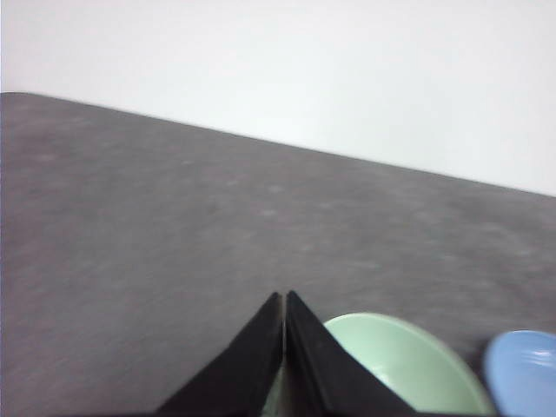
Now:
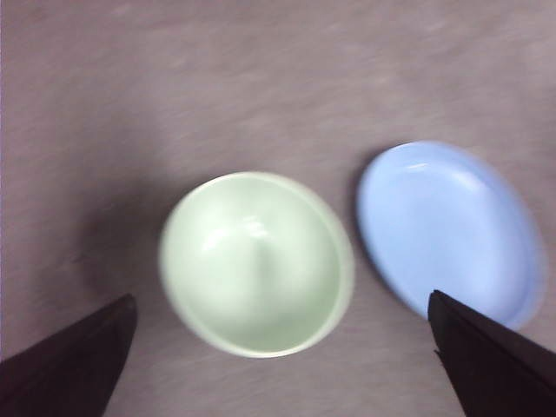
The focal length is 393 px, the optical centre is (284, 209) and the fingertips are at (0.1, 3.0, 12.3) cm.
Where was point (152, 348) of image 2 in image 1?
out of view
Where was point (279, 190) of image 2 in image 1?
[410, 337]
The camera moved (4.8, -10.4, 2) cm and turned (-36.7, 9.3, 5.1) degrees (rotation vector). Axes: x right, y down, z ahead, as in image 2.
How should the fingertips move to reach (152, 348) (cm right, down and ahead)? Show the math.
Same point in image 1: out of view, so can't triangulate
Estimated depth ≈ 28.6 cm
Right of the camera = (x − centre x) × depth ÷ focal length = (152 − 284) × 28.6 ÷ 393 = -9.6 cm
Down from the camera = (y − centre y) × depth ÷ focal length = (348 − 209) × 28.6 ÷ 393 = 10.1 cm
From the fingertips = (right, down, depth) − fingertips = (-9.6, 10.1, 28.6) − (0.1, 3.0, 12.3) = (-9.7, 7.1, 16.3) cm
Between the fingers? no
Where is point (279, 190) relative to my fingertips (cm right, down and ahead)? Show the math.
Same point in image 1: (410, 337)
Lens distortion: small
Without the rotation = (410, 337) rotated by (36.7, -9.3, -5.1) degrees = (341, 67)
Shift in y = 67 − 190 = -123 px
Pixels from centre = 67 − 209 = -142 px
Depth = (focal length × move down − pixels from centre × move ahead) ÷ shift = (393 × (-10.4) − (-142) × 2) ÷ (-123) = (-4087.2 − (-284)) ÷ (-123) = -3803.2 ÷ (-123) = 30.9 cm
Right of the camera = (x − centre x) × depth ÷ focal length = (279 − 284) × 30.9 ÷ 393 = -0.4 cm
Down from the camera = (y − centre y) × depth ÷ focal length = (190 − 209) × 30.9 ÷ 393 = -1.5 cm
From the fingertips = (right, down, depth) − fingertips = (-0.4, -1.5, 30.9) − (0.1, 3.0, 12.3) = (-0.5, -4.5, 18.6) cm
Between the fingers? no
